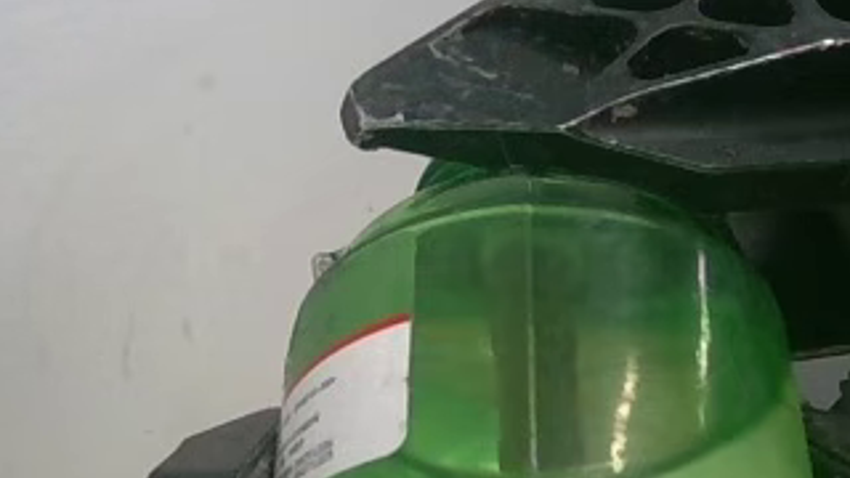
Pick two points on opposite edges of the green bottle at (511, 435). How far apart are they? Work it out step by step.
True size ≈ 3.9 cm
Edges: (282, 418), (806, 458)
Size in the image = √((806 - 282)² + (458 - 418)²) = 526 px
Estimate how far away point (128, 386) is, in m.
0.34
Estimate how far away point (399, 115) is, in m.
0.08
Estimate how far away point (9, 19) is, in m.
0.28
